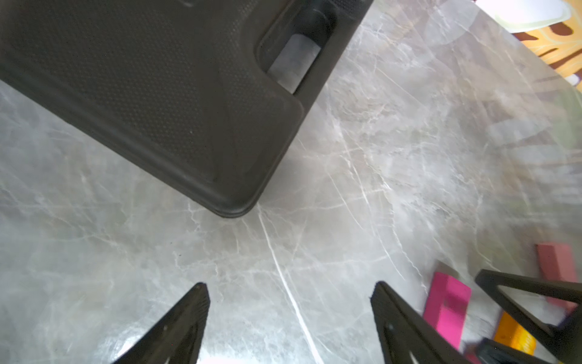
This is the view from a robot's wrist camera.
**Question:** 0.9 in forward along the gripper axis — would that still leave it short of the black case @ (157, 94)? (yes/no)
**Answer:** yes

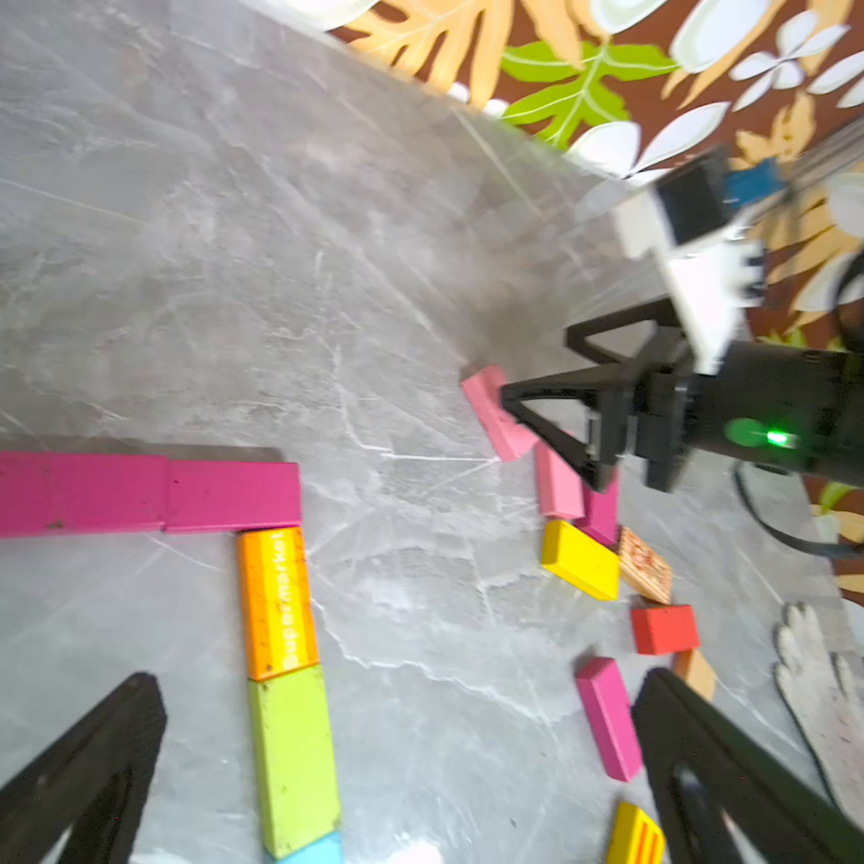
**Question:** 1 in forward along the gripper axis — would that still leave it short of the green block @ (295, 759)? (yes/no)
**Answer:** yes

